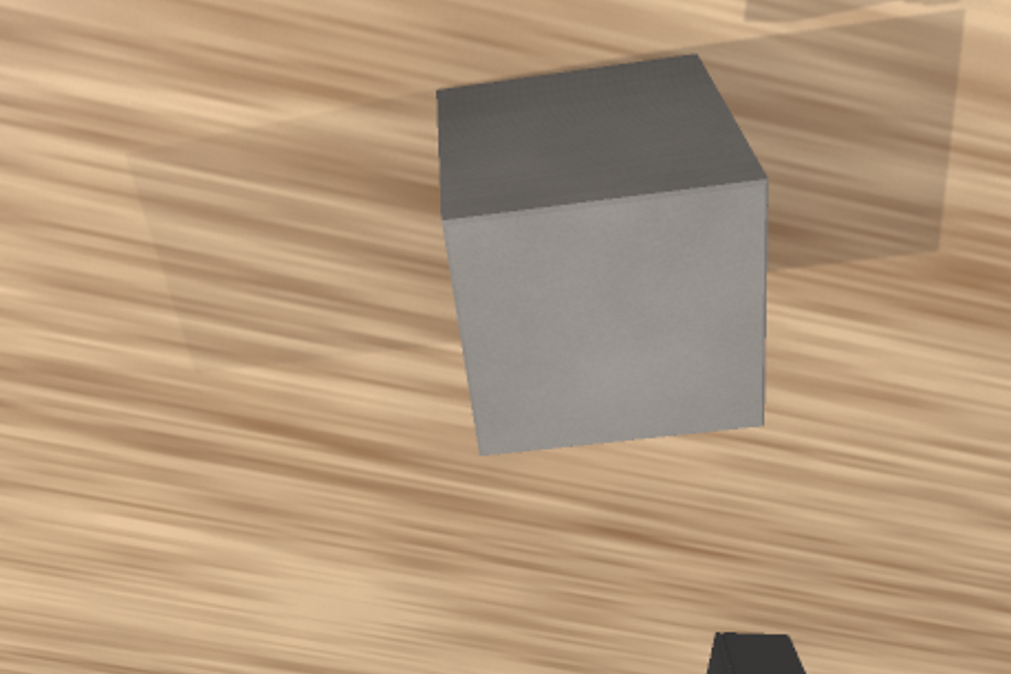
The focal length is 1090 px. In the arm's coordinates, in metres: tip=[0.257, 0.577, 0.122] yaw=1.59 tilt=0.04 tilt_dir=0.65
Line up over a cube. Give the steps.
Cube: at (604, 256)
Where the gripper would land: (374, 106)
Offset right in the picture: about 0.046 m
Offset up in the picture: about -0.003 m
Picture right, in the arm's axes = (cos(yaw), sin(yaw)) = (cos(1.59), sin(1.59)) = (-0.019, 1.000)
Picture up, in the arm's axes = (-sin(yaw), cos(yaw)) = (-1.000, -0.019)
Move = offset right * picture right + offset up * picture up = 0.046 * (-0.019, 1.000) + (-0.003) * (-1.000, -0.019) = (0.002, 0.046) m
Goal = tip + move = (0.257, 0.577) + (0.002, 0.046) = (0.259, 0.623) m
Length of the move = sqrt(0.002^2 + 0.046^2) = 0.046 m
Lined up before the move (within 0.02 m)? 0.046 >= 0.02, so no
